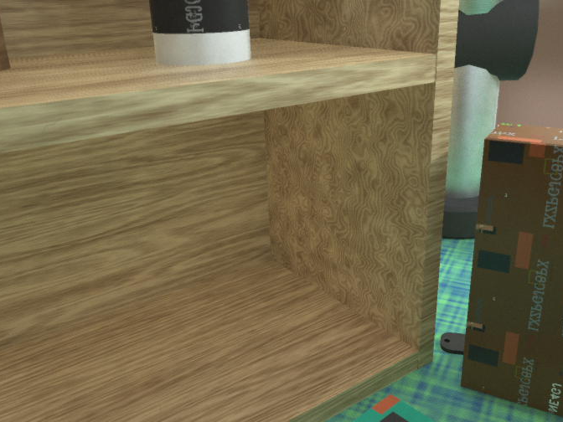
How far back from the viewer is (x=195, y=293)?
0.449 meters

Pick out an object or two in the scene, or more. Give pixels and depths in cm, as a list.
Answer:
- box (561,265): 29.4 cm

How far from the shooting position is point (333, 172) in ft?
1.298

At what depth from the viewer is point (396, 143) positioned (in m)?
0.337

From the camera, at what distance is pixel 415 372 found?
36.8 cm

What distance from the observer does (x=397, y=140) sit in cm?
33.6

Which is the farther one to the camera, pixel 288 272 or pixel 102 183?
pixel 288 272

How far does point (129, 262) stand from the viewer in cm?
42.4

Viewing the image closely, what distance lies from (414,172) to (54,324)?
0.272 m

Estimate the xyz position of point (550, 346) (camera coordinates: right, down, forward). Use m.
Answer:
(0.152, 0.077, 0.312)

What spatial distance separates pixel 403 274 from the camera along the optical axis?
0.360 m

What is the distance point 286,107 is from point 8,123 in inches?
10.18

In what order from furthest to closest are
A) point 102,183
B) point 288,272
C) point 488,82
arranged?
1. point 488,82
2. point 288,272
3. point 102,183

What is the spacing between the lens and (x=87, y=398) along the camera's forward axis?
33.8cm

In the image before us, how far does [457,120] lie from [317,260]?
0.709 feet

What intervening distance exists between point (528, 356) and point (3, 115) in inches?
11.58

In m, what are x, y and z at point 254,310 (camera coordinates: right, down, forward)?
(-0.020, 0.075, 0.422)

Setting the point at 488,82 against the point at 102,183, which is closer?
the point at 102,183
